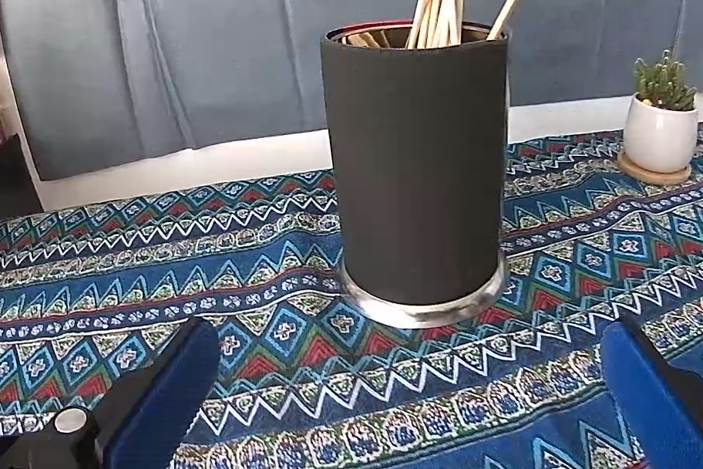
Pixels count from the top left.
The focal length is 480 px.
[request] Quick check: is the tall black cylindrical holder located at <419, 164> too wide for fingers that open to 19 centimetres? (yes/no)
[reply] No.
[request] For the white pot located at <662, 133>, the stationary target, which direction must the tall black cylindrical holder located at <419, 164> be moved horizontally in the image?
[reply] Right.
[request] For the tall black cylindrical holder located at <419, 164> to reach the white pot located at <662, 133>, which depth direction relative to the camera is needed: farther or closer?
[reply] Farther.
